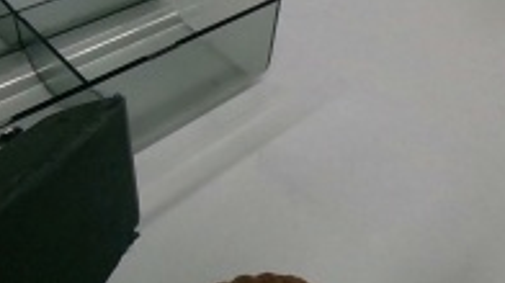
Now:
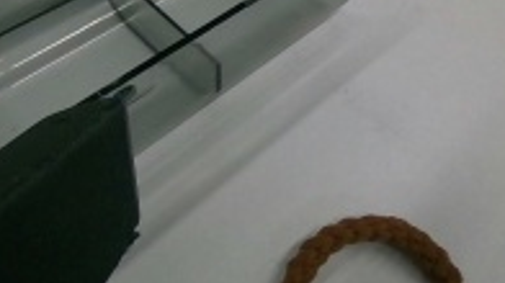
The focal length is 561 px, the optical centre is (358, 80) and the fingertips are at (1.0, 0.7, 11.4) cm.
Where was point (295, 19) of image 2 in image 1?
[213, 85]
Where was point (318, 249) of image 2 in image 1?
out of view
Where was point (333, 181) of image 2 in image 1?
[236, 242]
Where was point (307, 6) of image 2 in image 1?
[227, 73]
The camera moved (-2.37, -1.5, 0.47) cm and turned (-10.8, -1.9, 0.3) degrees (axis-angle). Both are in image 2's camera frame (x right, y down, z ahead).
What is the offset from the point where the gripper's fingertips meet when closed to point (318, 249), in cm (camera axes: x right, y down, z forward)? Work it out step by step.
Same point in image 1: out of view, so can't triangulate
Estimated depth ≈ 15.4 cm
Right of the camera = (x − centre x) × depth ÷ focal length = (318 − 358) × 15.4 ÷ 561 = -1.1 cm
Down from the camera = (y − centre y) × depth ÷ focal length = (249 − 80) × 15.4 ÷ 561 = 4.6 cm
Offset = (right, down, depth) − fingertips = (-1.1, 4.6, 15.4) − (1.0, 0.7, 11.4) = (-2.1, 3.9, 4.0) cm
Would closing now pinch that exact spot? no
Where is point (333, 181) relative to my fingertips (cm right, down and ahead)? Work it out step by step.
Same point in image 1: (236, 242)
Lens distortion: small
Corrected for the turn = (236, 242) rotated by (10.8, 1.9, -0.3) degrees = (260, 132)
Disparity in x = 260 − 333 = -73 px
Pixels from centre = 260 − 358 = -98 px
Depth = (focal length × move right − pixels from centre × move ahead) ÷ disparity = (561 × (-2.37) − (-98) × 0.47) ÷ (-73) = (-1329.57 − (-46.06)) ÷ (-73) = -1283.51 ÷ (-73) = 17.6 cm
Right of the camera = (x − centre x) × depth ÷ focal length = (333 − 358) × 17.6 ÷ 561 = -0.8 cm
Down from the camera = (y − centre y) × depth ÷ focal length = (181 − 80) × 17.6 ÷ 561 = 3.2 cm
Offset = (right, down, depth) − fingertips = (-0.8, 3.2, 17.6) − (1.0, 0.7, 11.4) = (-1.8, 2.5, 6.2) cm
Would closing now pinch that exact spot? no
